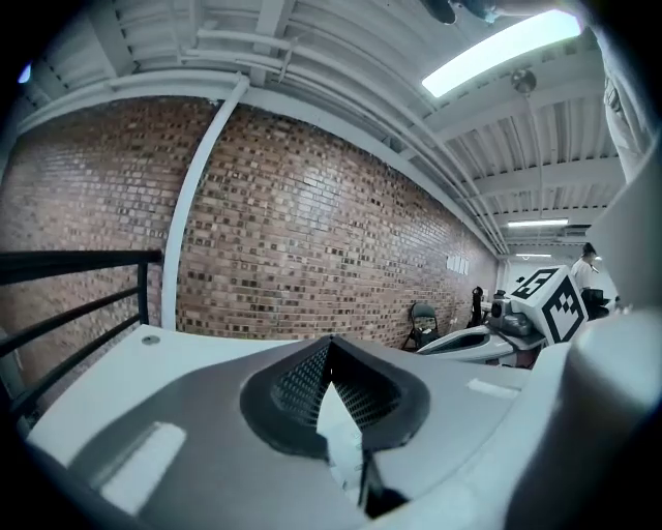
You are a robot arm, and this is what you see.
What's the spatial distance between the dark chair near (422, 322) and point (431, 314)? A rough figure will do.
around 0.3 m

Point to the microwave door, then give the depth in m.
not found

How far is point (351, 151) to point (300, 261)? A rough figure will do.
around 1.2 m

Any idea how far point (296, 128) is from point (281, 337)? A rough figure will do.
around 1.9 m

